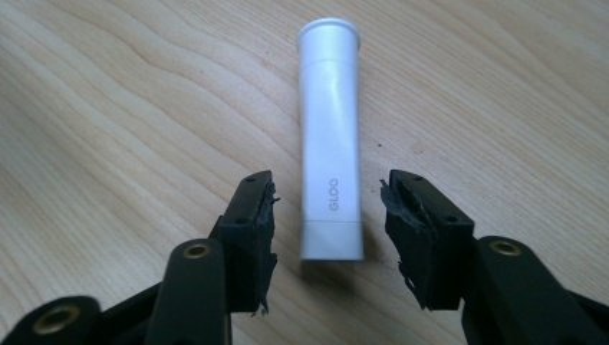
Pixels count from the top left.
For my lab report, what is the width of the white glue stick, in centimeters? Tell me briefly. Close to 1.9 centimetres.
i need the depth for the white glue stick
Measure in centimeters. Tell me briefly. About 11.6 centimetres from the camera.
